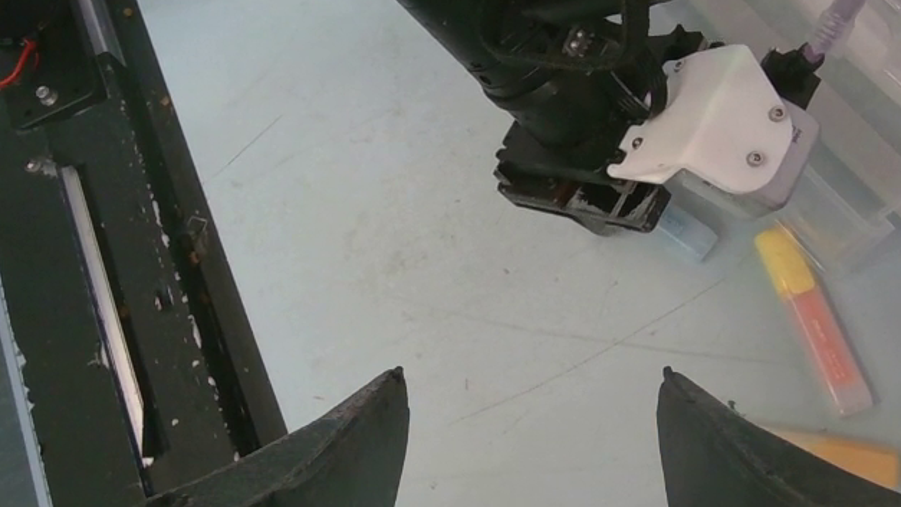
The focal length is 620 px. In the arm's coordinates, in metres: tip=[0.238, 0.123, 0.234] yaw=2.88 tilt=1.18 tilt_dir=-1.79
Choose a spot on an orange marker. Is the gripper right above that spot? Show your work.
Orange marker: pixel (785, 260)
Going straight down, the gripper lands at: (570, 449)
Gap right in the picture ≈ 0.129 m
Gap up in the picture ≈ 0.107 m
Picture right, in the arm's axes = (cos(yaw), sin(yaw)) = (cos(2.88), sin(2.88)) = (-0.966, 0.259)
Picture up, in the arm's axes = (-sin(yaw), cos(yaw)) = (-0.259, -0.966)
Move = gap right × picture right + gap up × picture up = 0.129 × (-0.966, 0.259) + 0.107 × (-0.259, -0.966) = (-0.152, -0.070) m
Target = tip + move = (0.238, 0.123) + (-0.152, -0.070) = (0.086, 0.053) m
Distance to move = √((-0.152)² + (-0.070)²) = 0.167 m
Lined up (within 0.02 m)? 0.167 ≥ 0.02, so no
